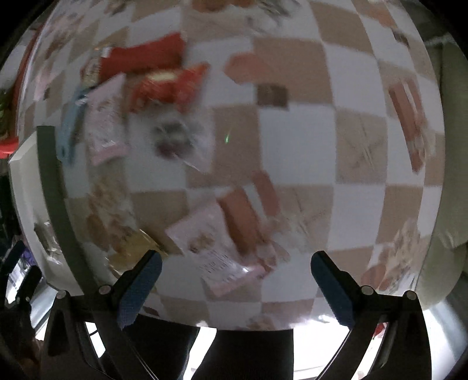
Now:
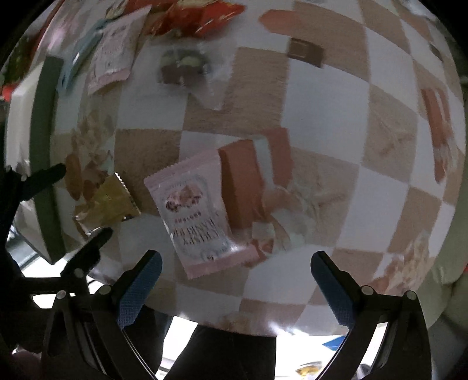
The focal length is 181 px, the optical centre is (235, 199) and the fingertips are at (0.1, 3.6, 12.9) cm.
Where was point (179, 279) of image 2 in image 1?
[209, 298]
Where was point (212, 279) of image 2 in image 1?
[234, 293]
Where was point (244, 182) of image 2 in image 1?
[243, 220]
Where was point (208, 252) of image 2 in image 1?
[227, 276]
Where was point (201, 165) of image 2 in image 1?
[207, 214]
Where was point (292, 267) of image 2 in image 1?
[296, 272]
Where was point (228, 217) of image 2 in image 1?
[237, 248]
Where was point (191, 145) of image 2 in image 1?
[196, 199]
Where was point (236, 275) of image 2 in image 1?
[252, 286]
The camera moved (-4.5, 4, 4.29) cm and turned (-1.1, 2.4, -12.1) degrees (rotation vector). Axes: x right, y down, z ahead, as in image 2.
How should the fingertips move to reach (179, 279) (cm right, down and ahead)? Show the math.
Same point in image 1: (209, 298)
Lens distortion: too large to triangulate
Estimated depth ≈ 14.6 cm
Right of the camera ≈ -5.0 cm
Down from the camera ≈ 7.1 cm
Offset = (right, down, depth) - fingertips = (-5.0, 7.1, 14.6) - (0.1, 3.6, 12.9) = (-5.1, 3.5, 1.7) cm
Would the fingertips close on that exact spot? no
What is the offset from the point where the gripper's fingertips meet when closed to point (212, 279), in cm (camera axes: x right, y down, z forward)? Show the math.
Same point in image 1: (234, 293)
Lens distortion: too large to triangulate
Estimated depth ≈ 14.1 cm
Right of the camera ≈ -1.9 cm
Down from the camera ≈ 6.7 cm
Offset = (right, down, depth) - fingertips = (-1.9, 6.7, 14.1) - (0.1, 3.6, 12.9) = (-2.0, 3.1, 1.2) cm
Would the fingertips close on that exact spot? no
